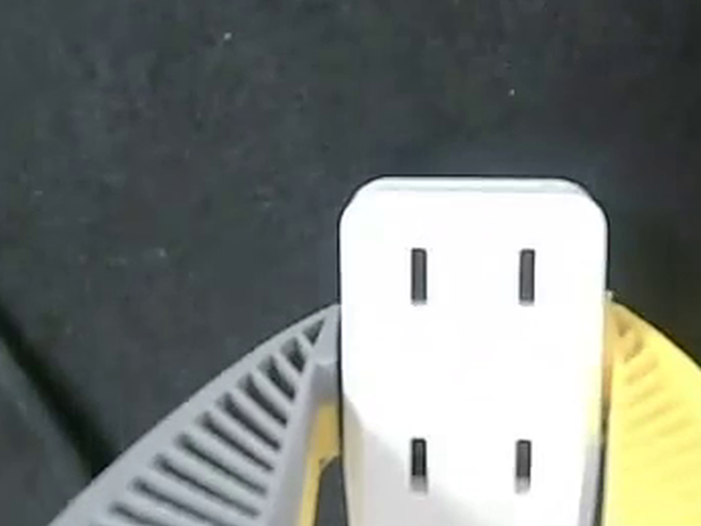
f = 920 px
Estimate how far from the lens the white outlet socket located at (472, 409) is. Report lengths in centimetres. It's about 10.4 cm away.
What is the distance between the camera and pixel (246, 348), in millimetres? Its depth is about 128 mm.
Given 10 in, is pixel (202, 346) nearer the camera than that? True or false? true
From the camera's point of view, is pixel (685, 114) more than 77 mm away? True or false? true
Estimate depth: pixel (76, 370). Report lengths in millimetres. Around 134 mm.
